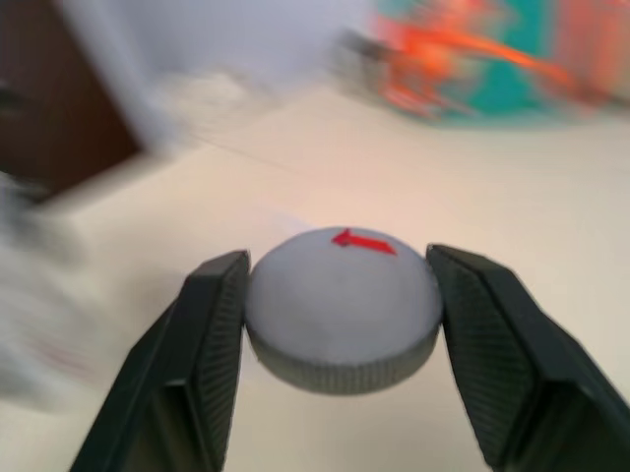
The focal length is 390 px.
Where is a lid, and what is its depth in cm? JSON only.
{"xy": [342, 306], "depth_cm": 8.3}
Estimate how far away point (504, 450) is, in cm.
6.5
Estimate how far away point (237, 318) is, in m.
0.084
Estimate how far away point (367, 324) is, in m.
0.079
